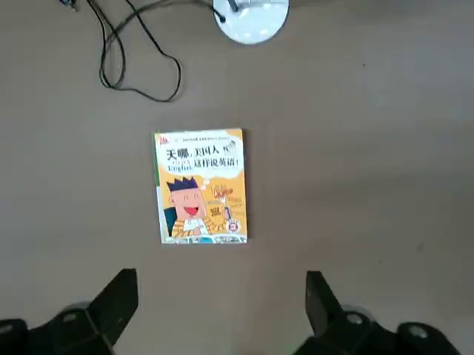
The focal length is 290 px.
the yellow book @ (201, 186) width across (centimetres)	18.1
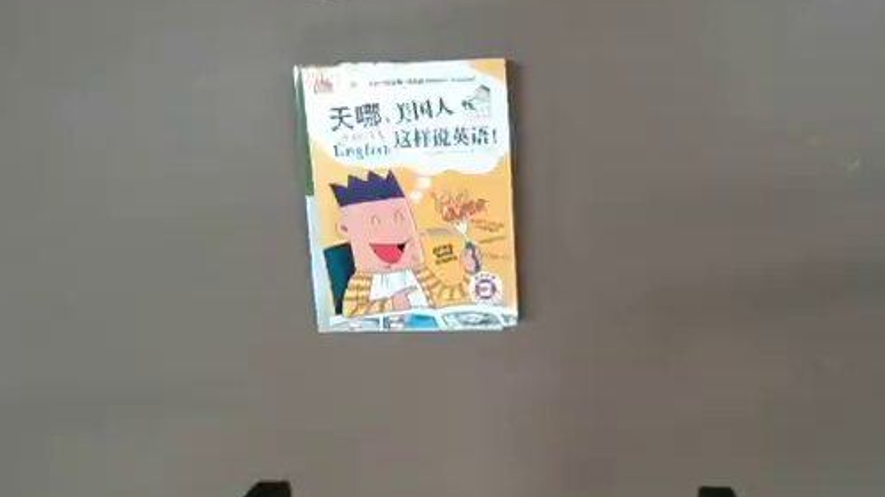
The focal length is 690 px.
the orange-yellow illustrated book @ (410, 192) width across (centimetres)	18.1
